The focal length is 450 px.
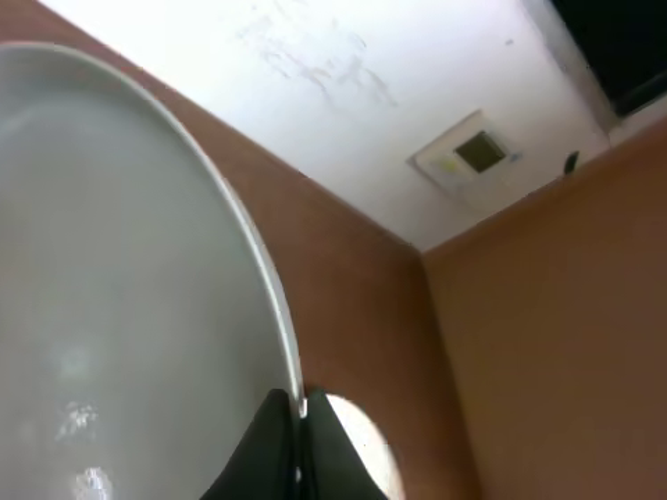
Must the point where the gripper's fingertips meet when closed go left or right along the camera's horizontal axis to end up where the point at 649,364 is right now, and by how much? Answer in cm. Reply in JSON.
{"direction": "right", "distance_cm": 40.7}

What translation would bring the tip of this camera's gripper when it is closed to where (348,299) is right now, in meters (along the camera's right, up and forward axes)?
(0.028, -0.036, 0.558)

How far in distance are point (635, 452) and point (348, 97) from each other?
580 mm

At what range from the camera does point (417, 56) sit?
0.60 metres

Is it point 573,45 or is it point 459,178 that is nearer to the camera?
point 573,45

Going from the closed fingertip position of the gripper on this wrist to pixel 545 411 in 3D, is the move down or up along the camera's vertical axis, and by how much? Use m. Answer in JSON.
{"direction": "down", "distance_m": 0.194}

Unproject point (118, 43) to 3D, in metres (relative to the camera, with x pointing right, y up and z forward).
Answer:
(-0.266, 0.257, 0.534)

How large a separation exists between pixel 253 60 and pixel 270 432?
58.5 centimetres

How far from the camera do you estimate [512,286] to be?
765 mm

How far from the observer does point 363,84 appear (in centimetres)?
62.6

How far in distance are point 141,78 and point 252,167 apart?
0.604 feet

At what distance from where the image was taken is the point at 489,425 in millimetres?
701

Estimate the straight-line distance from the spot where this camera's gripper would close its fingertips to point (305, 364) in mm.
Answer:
438

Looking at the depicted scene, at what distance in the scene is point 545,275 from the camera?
736mm

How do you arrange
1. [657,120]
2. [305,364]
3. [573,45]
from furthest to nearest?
1. [657,120]
2. [573,45]
3. [305,364]

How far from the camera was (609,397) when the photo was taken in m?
0.62

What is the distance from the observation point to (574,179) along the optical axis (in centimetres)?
77.0

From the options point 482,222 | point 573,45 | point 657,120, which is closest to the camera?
point 573,45

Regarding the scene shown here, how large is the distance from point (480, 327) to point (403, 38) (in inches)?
18.45

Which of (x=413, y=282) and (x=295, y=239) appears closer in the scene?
(x=295, y=239)

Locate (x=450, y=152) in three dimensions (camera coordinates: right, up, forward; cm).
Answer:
(18.5, 15.6, 73.5)

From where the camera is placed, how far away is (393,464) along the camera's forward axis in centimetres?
54.3

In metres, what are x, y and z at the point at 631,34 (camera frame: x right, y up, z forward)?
(0.380, 0.277, 0.606)

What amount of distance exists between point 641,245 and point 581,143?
193 millimetres

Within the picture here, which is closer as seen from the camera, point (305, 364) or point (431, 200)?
point (305, 364)

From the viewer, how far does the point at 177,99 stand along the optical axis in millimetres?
585

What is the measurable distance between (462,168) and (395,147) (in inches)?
4.95
